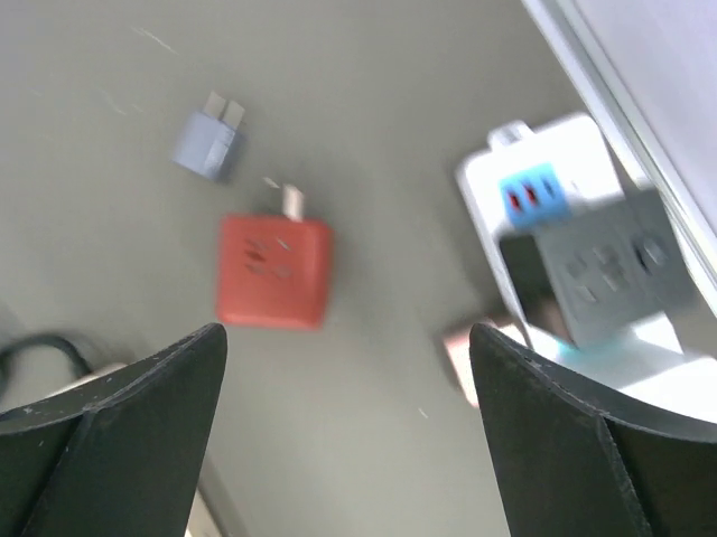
distance between the orange adapter at column 275, row 272 and the blue-grey adapter at column 210, row 144 - 0.09 m.
range to the orange adapter at column 275, row 272 - 0.23 m.
farther of the blue-grey adapter at column 210, row 144 and point column 68, row 460 - The blue-grey adapter at column 210, row 144.
Distance (point column 379, row 173, point column 505, row 210) - 0.08 m.
